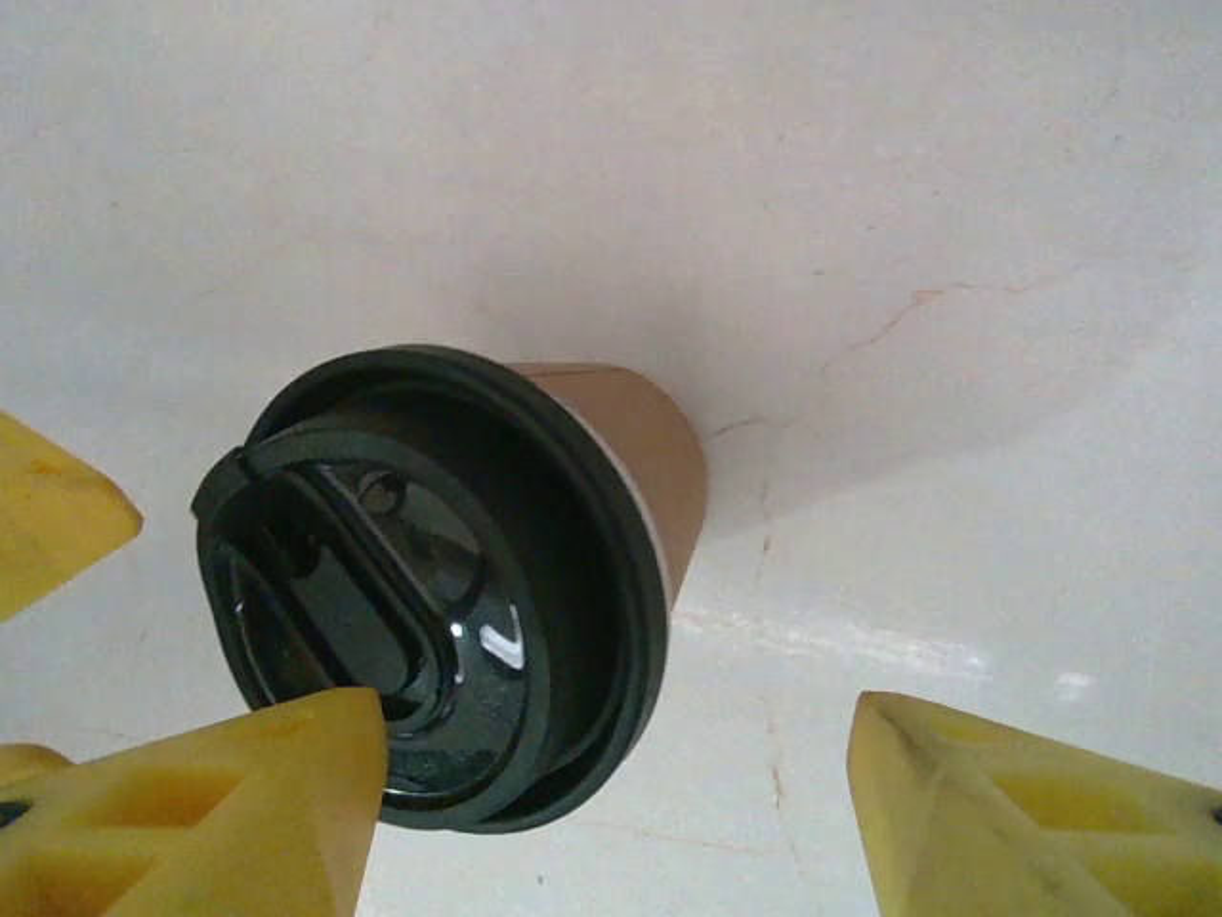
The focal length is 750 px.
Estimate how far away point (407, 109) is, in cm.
21.5
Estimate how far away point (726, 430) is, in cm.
20.5
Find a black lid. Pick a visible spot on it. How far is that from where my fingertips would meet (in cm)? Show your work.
Where the fingertips would meet: at (618, 726), depth ≈ 9.4 cm
Black lid: at (422, 535), depth ≈ 11.4 cm
Ahead = object depth - fingertip depth = 11.4 - 9.4 = 2.0 cm
Right of the fingertips ≈ -2.9 cm
Down from the fingertips ≈ -2.2 cm
Straight-line distance = √(ahead² + right² + down²) = √(2.0² + (-2.9)² + (-2.2)²) = 4.2 cm
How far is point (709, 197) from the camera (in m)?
0.192
